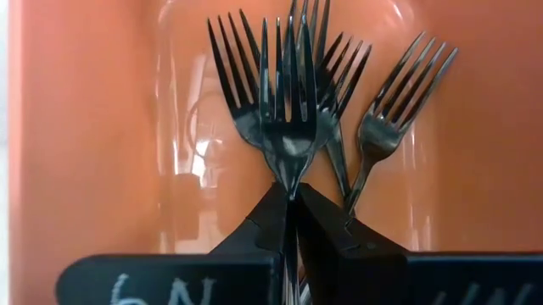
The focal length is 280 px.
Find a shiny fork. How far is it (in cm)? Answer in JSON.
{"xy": [387, 119], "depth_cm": 15.3}
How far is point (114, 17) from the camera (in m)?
0.114
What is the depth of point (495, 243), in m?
0.125
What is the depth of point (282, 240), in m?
0.064
